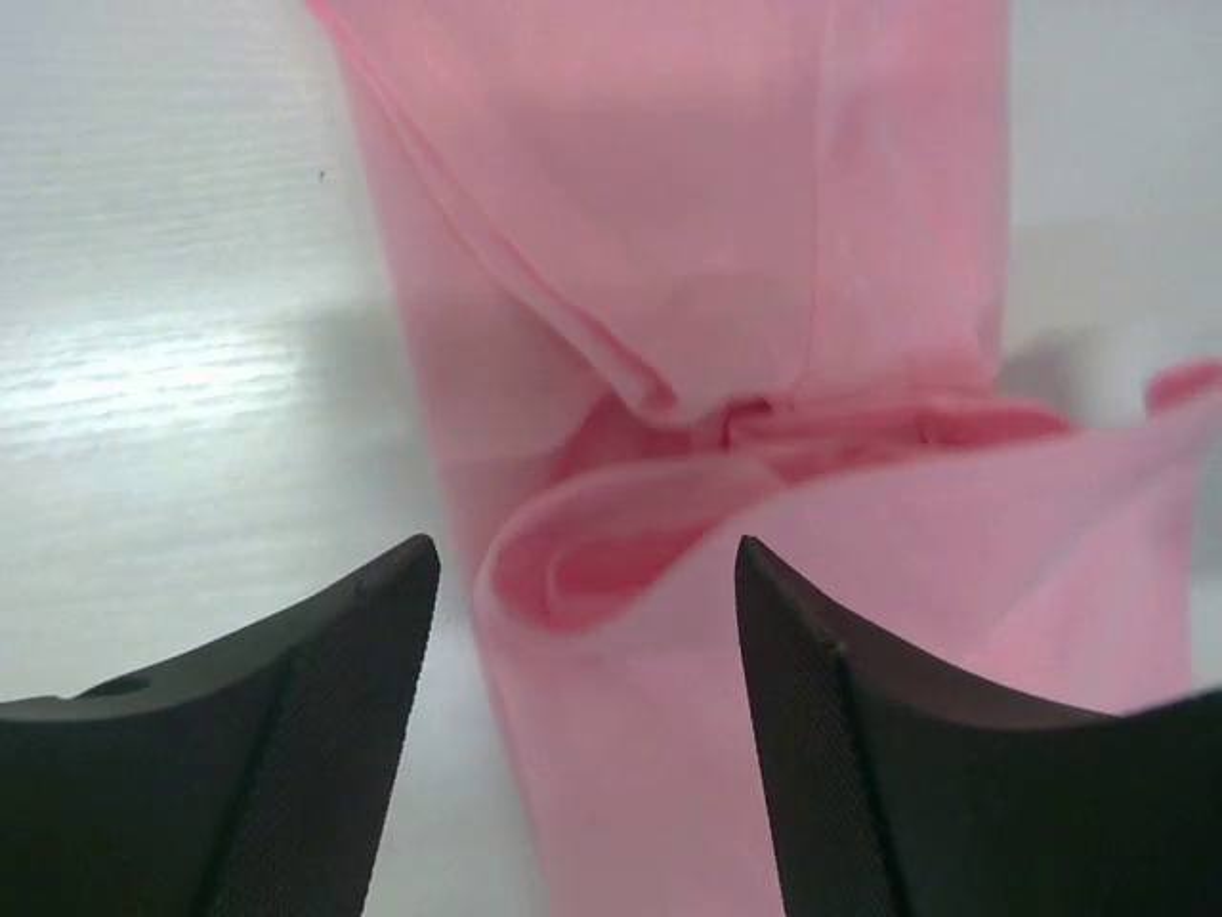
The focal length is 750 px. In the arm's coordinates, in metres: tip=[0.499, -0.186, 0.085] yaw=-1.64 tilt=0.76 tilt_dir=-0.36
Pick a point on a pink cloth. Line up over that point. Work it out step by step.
Pink cloth: pixel (694, 234)
Spot straight below the gripper: (533, 492)
Gap right in the picture ≈ 0.045 m
Gap up in the picture ≈ 0.070 m
Picture right, in the arm's axes = (cos(yaw), sin(yaw)) = (cos(-1.64), sin(-1.64)) = (-0.069, -0.998)
Picture up, in the arm's axes = (-sin(yaw), cos(yaw)) = (0.998, -0.069)
Move = gap right × picture right + gap up × picture up = 0.045 × (-0.069, -0.998) + 0.070 × (0.998, -0.069) = (0.067, -0.050) m
Goal = tip + move = (0.499, -0.186) + (0.067, -0.050) = (0.566, -0.236) m
Length of the move = √(0.067² + (-0.050)²) = 0.084 m
Already lined up (within 0.02 m)? 0.084 ≥ 0.02, so no
